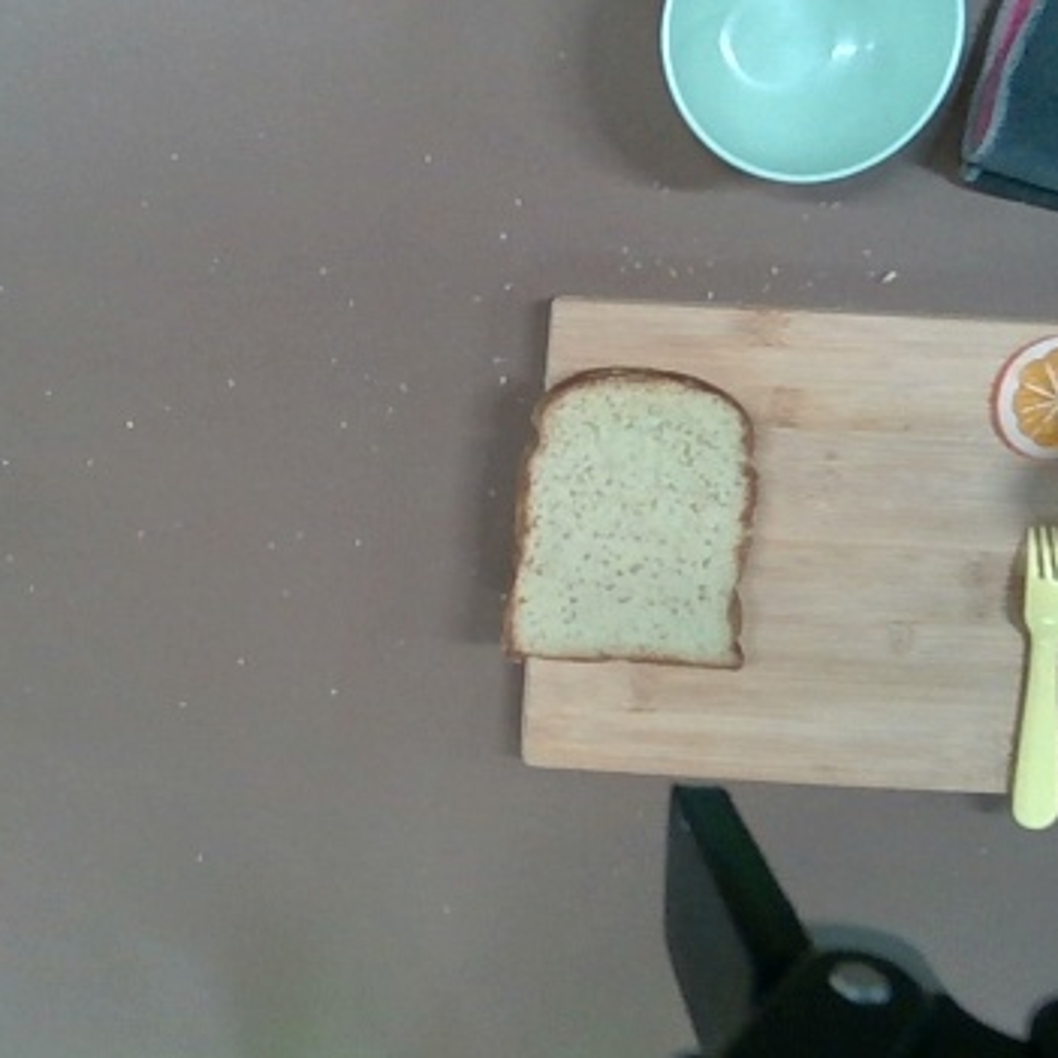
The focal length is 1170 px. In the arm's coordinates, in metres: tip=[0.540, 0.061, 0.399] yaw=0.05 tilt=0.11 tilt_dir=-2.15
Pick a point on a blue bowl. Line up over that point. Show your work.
Blue bowl: pixel (815, 4)
Going straight down, the gripper lands at: (433, 343)
Error right in the picture ~ 0.165 m
Error up in the picture ~ 0.151 m
Picture right, in the arm's axes = (cos(yaw), sin(yaw)) = (cos(0.05), sin(0.05)) = (0.999, 0.050)
Picture up, in the arm's axes = (-sin(yaw), cos(yaw)) = (-0.050, 0.999)
Move = error right * picture right + error up * picture up = 0.165 * (0.999, 0.050) + 0.151 * (-0.050, 0.999) = (0.157, 0.159) m
Target = tip + move = (0.540, 0.061) + (0.157, 0.159) = (0.697, 0.220) m
Distance to move = sqrt(0.157**2 + 0.159**2) = 0.223 m
Lined up before moving (within 0.02 m)? 0.223 >= 0.02, so no
